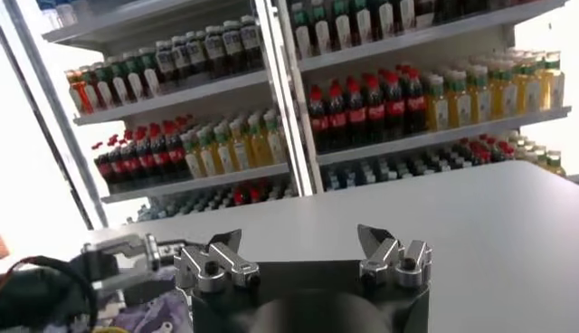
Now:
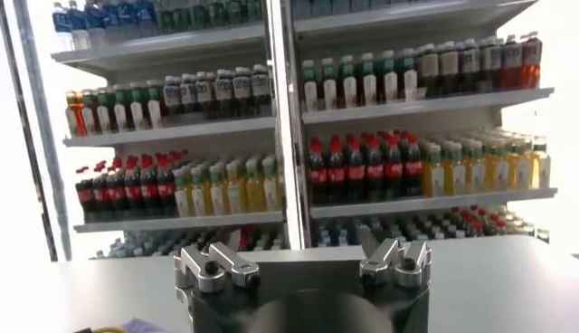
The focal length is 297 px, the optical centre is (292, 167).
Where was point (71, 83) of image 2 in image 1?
[68, 62]
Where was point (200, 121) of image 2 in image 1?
[197, 84]
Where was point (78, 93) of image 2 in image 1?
[76, 71]
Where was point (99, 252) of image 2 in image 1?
[129, 219]
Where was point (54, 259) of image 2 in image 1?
[90, 228]
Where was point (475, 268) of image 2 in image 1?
[462, 195]
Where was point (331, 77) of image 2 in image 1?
[322, 18]
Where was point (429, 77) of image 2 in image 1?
[427, 2]
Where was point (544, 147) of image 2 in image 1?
[557, 63]
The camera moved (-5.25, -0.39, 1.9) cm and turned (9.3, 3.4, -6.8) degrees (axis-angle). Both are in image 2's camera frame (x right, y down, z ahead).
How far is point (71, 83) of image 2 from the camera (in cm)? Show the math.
Match in image 1: (68, 62)
Lens distortion: small
Corrected for the turn = (68, 62) rotated by (-9.3, -3.4, 6.8) degrees = (63, 84)
Parallax in x = 63 − 71 = -8 px, too small to triangulate
Depth ≈ 168.2 cm
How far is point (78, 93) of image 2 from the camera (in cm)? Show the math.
Match in image 1: (76, 71)
Lens distortion: small
Corrected for the turn = (76, 71) rotated by (-9.3, -3.4, 6.8) degrees = (69, 93)
Parallax in x = 69 − 78 = -9 px, too small to triangulate
Depth ≈ 122.4 cm
